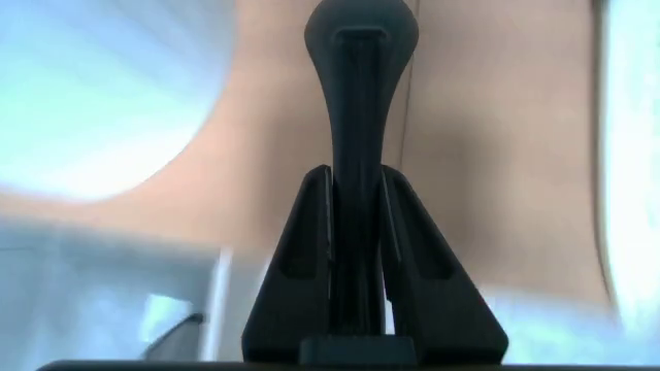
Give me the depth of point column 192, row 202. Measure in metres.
approx. 0.193 metres
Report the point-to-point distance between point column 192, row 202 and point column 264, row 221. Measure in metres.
approx. 0.045 metres
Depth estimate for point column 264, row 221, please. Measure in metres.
approx. 0.184 metres
